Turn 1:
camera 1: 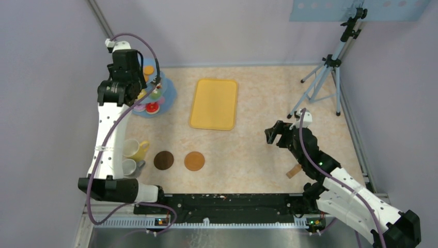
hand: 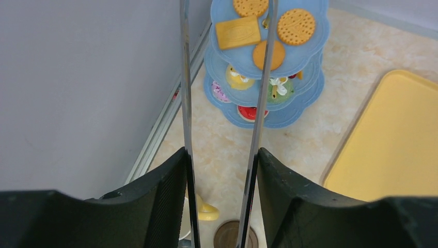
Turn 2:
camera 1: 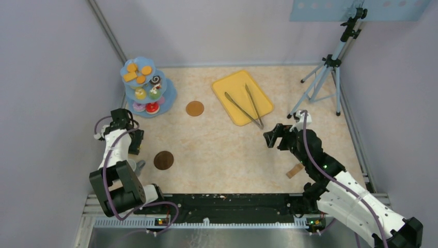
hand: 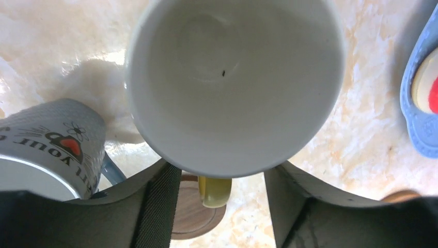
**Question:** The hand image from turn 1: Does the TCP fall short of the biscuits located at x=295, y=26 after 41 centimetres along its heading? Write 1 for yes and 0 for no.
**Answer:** 0

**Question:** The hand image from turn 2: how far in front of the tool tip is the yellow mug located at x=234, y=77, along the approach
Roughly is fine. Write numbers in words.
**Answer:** three centimetres

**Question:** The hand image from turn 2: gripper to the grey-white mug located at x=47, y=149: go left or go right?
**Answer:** left

